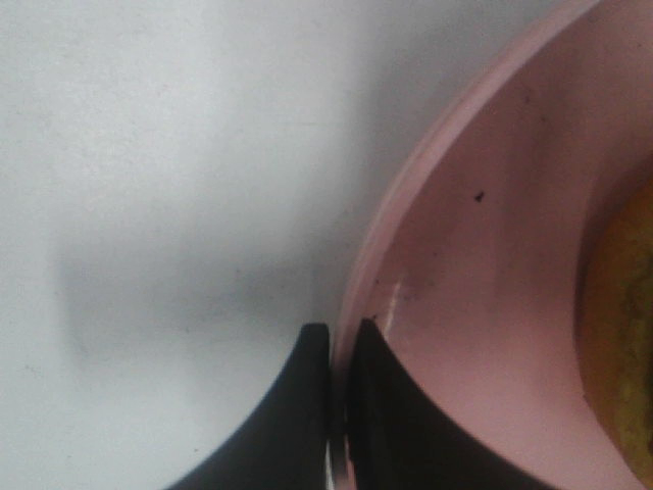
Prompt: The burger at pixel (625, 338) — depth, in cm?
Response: 12 centimeters

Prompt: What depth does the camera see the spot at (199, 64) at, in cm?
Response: 10 centimeters

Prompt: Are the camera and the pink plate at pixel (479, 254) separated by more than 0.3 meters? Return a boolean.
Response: false

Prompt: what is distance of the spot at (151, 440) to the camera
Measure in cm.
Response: 13 centimeters

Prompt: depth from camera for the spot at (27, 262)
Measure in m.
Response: 0.11 meters

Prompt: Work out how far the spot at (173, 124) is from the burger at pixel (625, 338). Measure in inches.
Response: 4 inches

